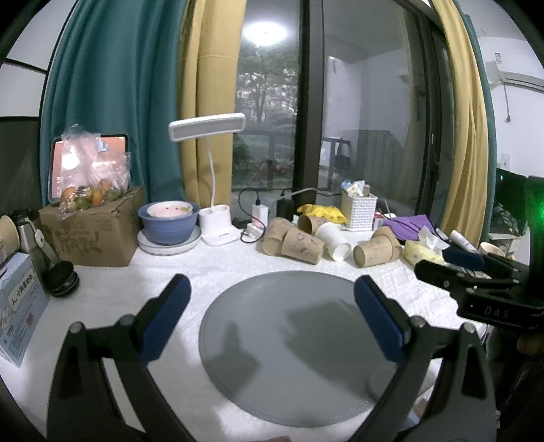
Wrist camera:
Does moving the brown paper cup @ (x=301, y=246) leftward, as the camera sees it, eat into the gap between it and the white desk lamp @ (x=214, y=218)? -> yes
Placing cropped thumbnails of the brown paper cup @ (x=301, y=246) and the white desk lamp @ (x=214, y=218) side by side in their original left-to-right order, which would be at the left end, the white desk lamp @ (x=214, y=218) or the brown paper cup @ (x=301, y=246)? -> the white desk lamp
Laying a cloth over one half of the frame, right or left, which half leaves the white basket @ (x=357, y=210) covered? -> right
